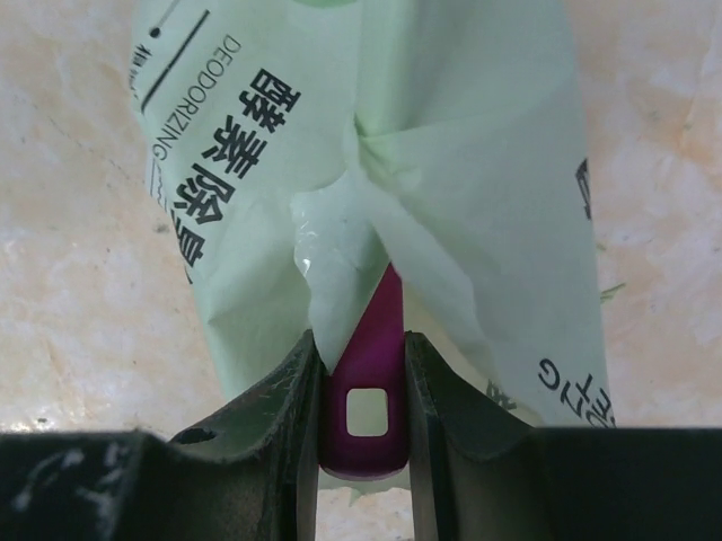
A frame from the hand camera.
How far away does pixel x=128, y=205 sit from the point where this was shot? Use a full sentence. Relative to the camera, pixel x=128, y=205 sits at a depth of 275 millimeters.
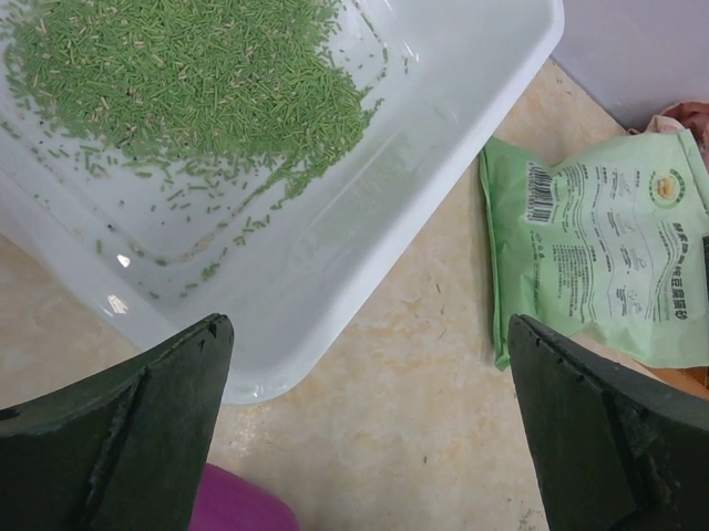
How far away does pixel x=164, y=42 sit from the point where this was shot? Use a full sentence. Relative to the camera, pixel x=164, y=42 sits at a depth of 338 millimeters.
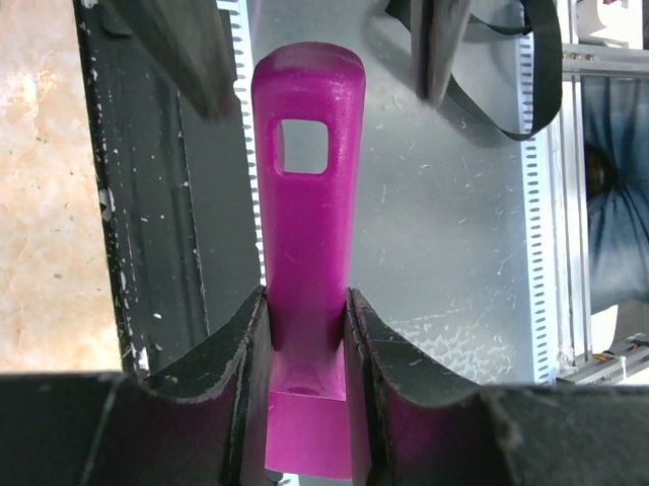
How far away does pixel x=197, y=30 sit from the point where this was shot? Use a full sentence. Relative to the camera, pixel x=197, y=30 sits at a depth of 84 millimeters.
